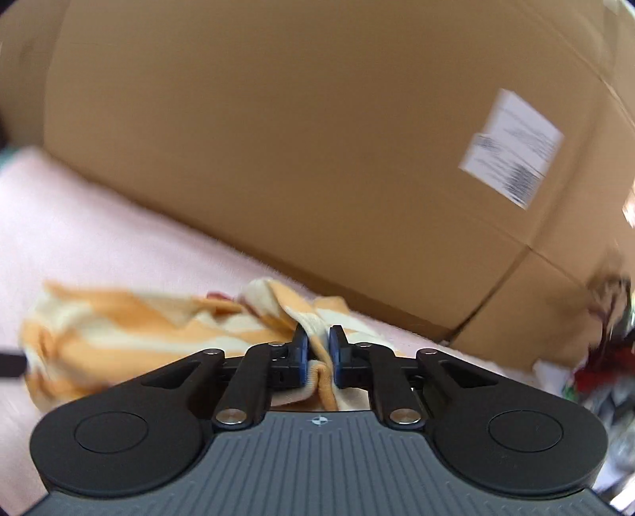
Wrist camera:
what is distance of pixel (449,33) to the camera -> 18.3 cm
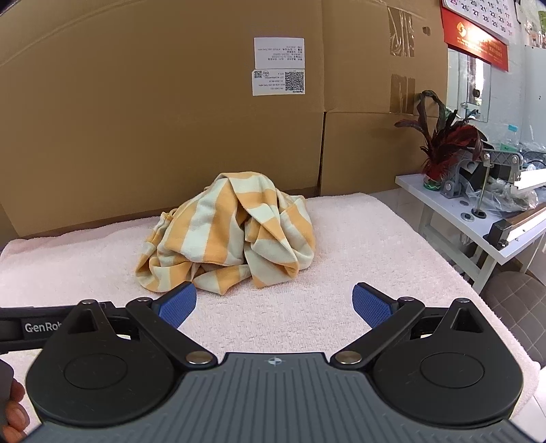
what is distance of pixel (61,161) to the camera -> 30.2 cm
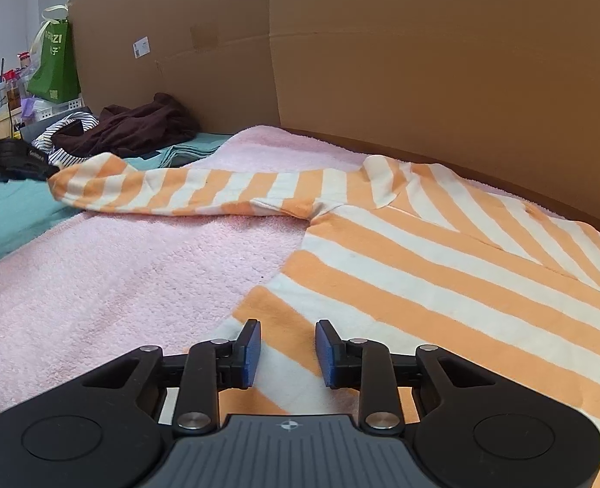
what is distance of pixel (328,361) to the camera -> 10.2 cm
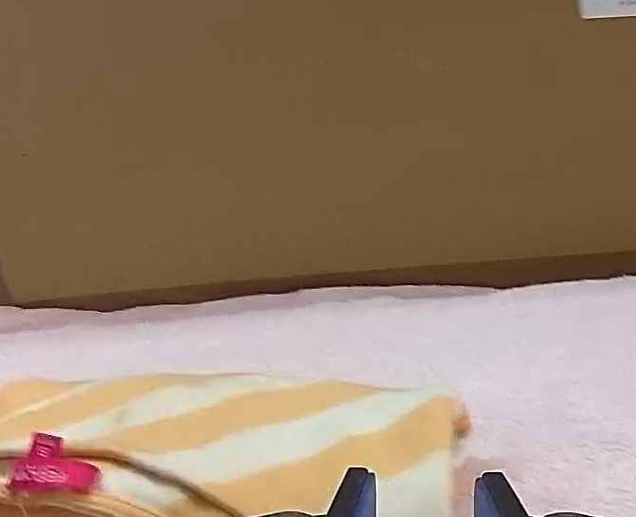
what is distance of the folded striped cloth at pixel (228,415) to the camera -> 23.7 cm
